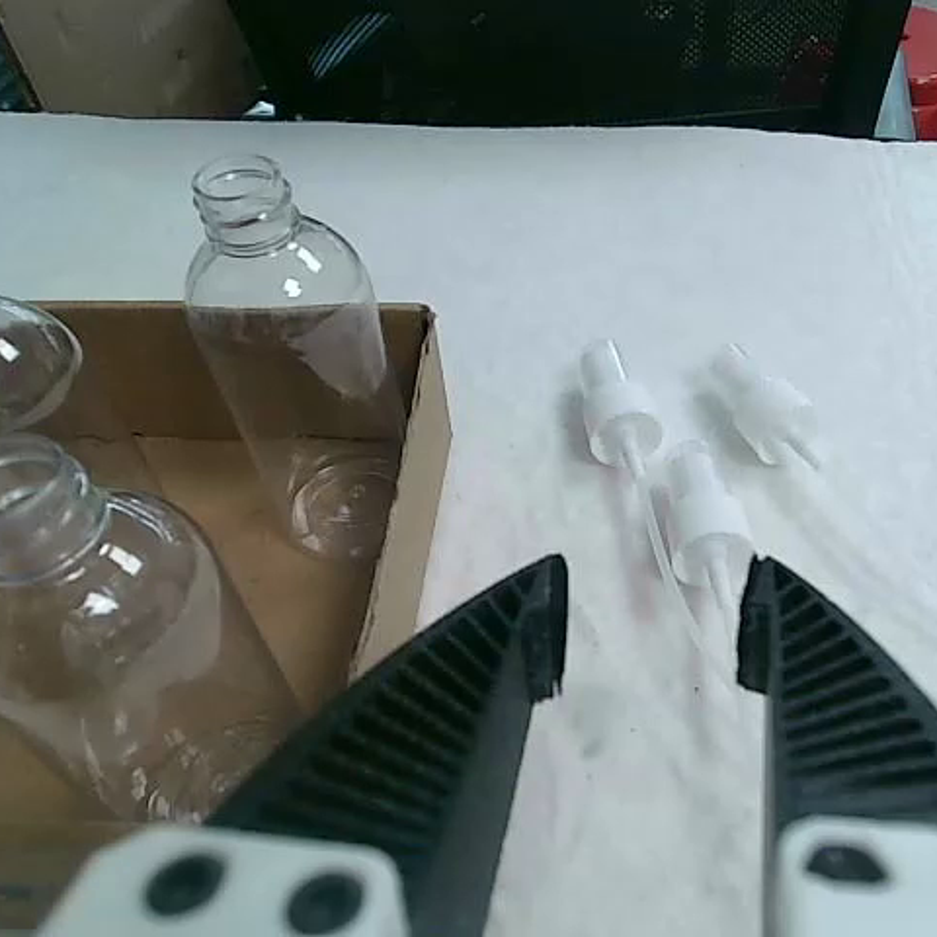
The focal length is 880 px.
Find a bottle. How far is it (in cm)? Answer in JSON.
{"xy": [280, 293], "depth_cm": 19.5}
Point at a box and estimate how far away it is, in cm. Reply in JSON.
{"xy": [332, 619], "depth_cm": 24.8}
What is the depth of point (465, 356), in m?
0.332
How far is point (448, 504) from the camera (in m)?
0.278
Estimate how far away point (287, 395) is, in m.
0.211
